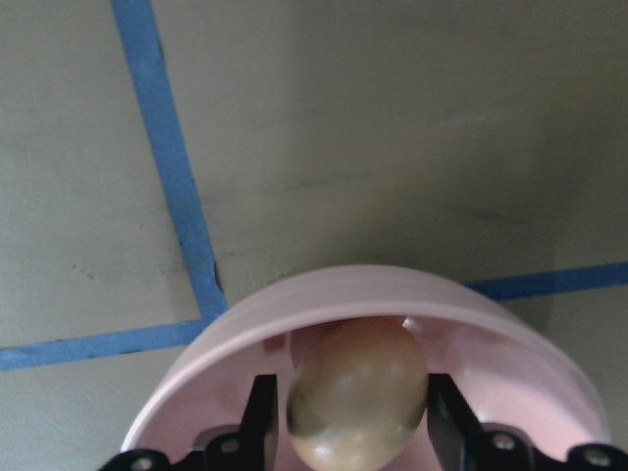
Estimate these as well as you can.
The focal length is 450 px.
Q: Give me the range from the camera to the spot at column 305, row 90.
A: About 5.1 inches from the camera.
Q: depth of the spot at column 281, row 343
A: It's about 6.2 inches away.
Q: The spot at column 276, row 403 — depth?
A: The camera is 5.4 inches from the spot at column 276, row 403.
Q: What depth would a depth sensor at the camera report for the spot at column 319, row 209?
A: Looks like 5.7 inches.
Q: The spot at column 150, row 235: less than 3.7 inches from camera? True or false?
A: False
Q: From where this photo was taken, how far away is the spot at column 153, row 43?
A: It's about 4.8 inches away.
Q: From the spot at column 319, row 209, how far is the spot at column 305, row 90?
A: I'd say 1.4 inches.
Q: At what distance from the camera does the spot at column 339, row 38 appear?
A: 4.9 inches or so.
